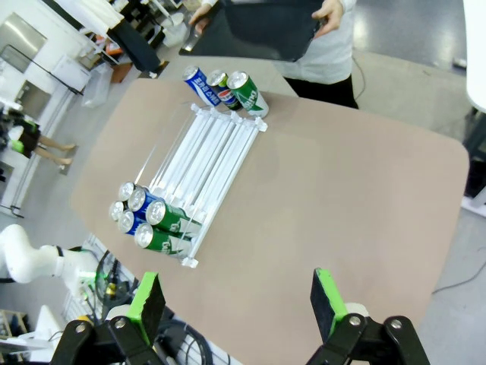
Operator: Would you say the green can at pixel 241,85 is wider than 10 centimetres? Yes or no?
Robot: No.
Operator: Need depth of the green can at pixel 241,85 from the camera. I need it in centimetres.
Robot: Around 56.5 centimetres.
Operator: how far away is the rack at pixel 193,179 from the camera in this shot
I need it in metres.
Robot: Around 0.696 metres.
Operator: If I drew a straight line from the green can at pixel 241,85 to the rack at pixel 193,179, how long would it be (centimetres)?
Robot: Around 26.6 centimetres.
